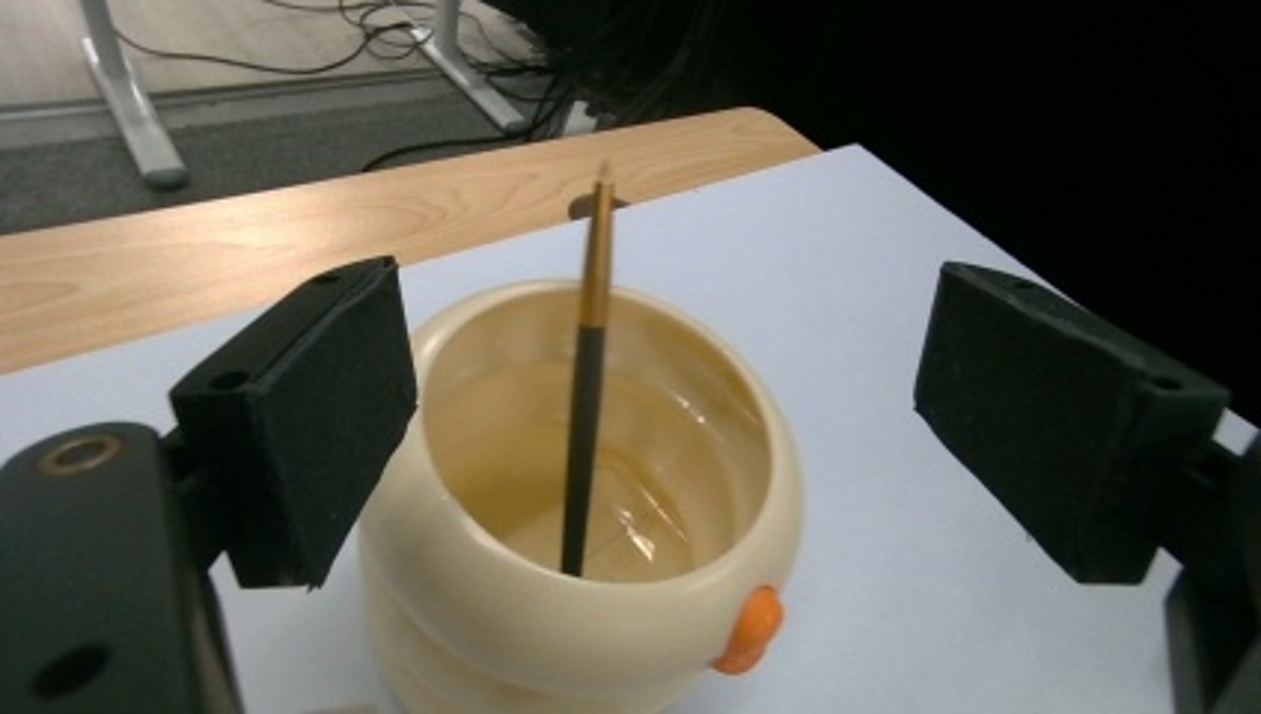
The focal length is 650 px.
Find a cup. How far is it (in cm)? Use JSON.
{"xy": [507, 635], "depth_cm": 11.3}
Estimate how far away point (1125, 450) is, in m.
0.068
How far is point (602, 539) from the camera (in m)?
0.215
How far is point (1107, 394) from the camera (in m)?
0.070
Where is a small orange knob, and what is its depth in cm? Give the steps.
Position in the image: (759, 620)
Edge pixels: (730, 674), (774, 589)
Size in pixels = sqrt((774 - 730)**2 + (674 - 589)**2) = 96 px
Physical size ~ 2.0 cm
Depth = focal length * physical size / size in pixels = 650 * 2.0 / 96 = 13.5 cm
